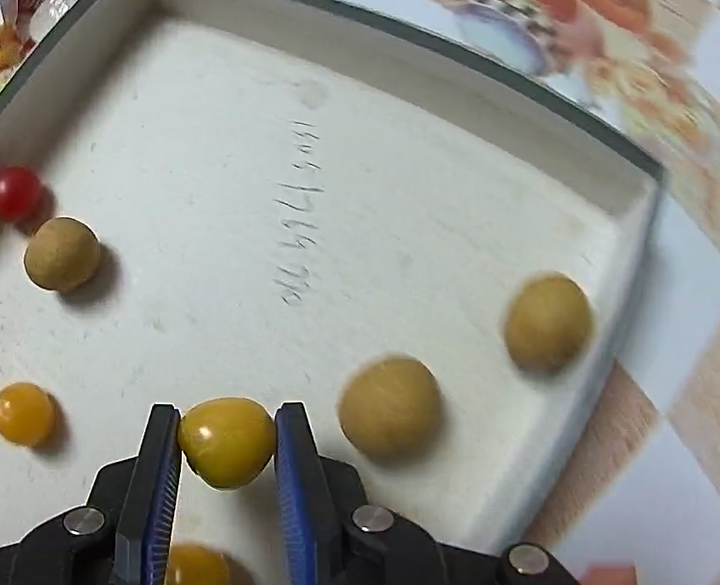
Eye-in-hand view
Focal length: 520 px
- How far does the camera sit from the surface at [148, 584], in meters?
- Depth: 0.064 metres.
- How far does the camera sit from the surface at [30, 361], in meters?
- Depth: 0.151 metres.
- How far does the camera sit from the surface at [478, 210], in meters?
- Depth: 0.164 metres.
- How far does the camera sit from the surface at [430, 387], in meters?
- Depth: 0.133 metres.
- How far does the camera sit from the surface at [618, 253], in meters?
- Depth: 0.156 metres.
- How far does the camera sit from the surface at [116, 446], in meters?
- Depth: 0.145 metres.
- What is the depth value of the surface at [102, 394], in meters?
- Estimated at 0.149 metres.
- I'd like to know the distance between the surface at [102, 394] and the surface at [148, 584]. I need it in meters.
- About 0.100 metres apart.
